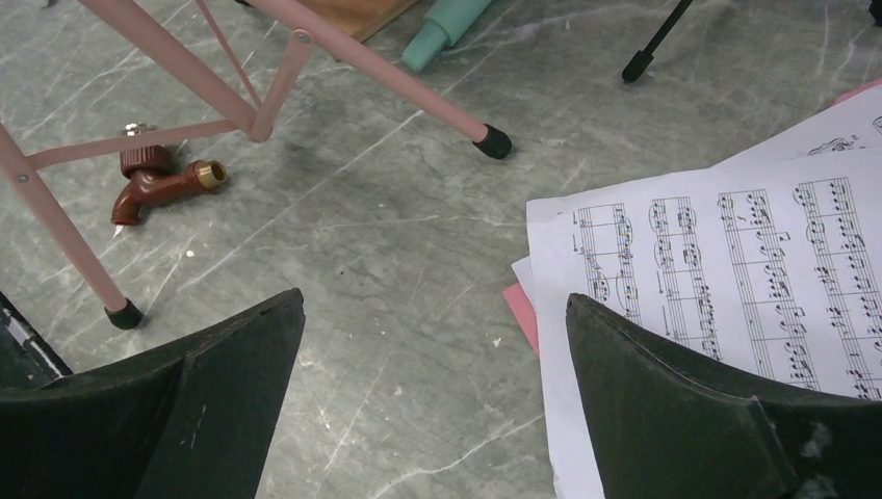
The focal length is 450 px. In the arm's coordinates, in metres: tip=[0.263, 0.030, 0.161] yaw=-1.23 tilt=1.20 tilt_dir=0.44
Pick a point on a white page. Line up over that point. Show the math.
White page: at (792, 283)
Where the gripper would land: (499, 348)
Offset right in the picture ≈ 0.174 m
Offset up in the picture ≈ 0.034 m
Picture right, in the arm's axes = (cos(yaw), sin(yaw)) = (cos(-1.23), sin(-1.23)) = (0.334, -0.942)
Picture up, in the arm's axes = (-sin(yaw), cos(yaw)) = (0.942, 0.334)
Move = offset right · picture right + offset up · picture up = 0.174 · (0.334, -0.942) + 0.034 · (0.942, 0.334) = (0.090, -0.153) m
Goal = tip + move = (0.263, 0.030) + (0.090, -0.153) = (0.353, -0.123) m
Length of the move = √(0.090² + (-0.153)²) = 0.178 m
Lined up before moving (within 0.02 m)? 0.178 ≥ 0.02, so no
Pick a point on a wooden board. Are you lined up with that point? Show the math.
Wooden board: at (359, 26)
Where the gripper would land: (499, 348)
Offset right in the picture ≈ -0.111 m
Offset up in the picture ≈ 0.272 m
Picture right, in the arm's axes = (cos(yaw), sin(yaw)) = (cos(-1.23), sin(-1.23)) = (0.334, -0.942)
Picture up, in the arm's axes = (-sin(yaw), cos(yaw)) = (0.942, 0.334)
Move = offset right · picture right + offset up · picture up = -0.111 · (0.334, -0.942) + 0.272 · (0.942, 0.334) = (0.219, 0.195) m
Goal = tip + move = (0.263, 0.030) + (0.219, 0.195) = (0.482, 0.225) m
Length of the move = √(0.219² + 0.195²) = 0.293 m
Lined up (within 0.02 m)? 0.293 ≥ 0.02, so no
